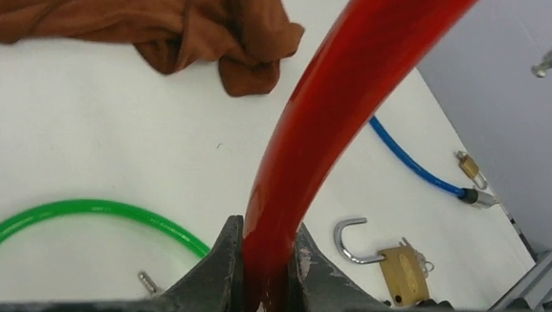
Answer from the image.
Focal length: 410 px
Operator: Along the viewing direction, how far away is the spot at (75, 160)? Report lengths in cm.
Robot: 34.9cm.
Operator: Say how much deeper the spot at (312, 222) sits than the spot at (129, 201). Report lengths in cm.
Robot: 10.4cm.
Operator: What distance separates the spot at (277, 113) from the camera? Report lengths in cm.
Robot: 51.9cm.
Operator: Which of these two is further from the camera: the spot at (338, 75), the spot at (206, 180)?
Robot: The spot at (206, 180).
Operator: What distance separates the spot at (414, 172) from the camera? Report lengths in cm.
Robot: 62.3cm.
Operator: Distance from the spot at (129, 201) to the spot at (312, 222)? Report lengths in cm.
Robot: 20.1cm.
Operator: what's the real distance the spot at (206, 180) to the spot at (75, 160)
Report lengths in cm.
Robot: 12.1cm.
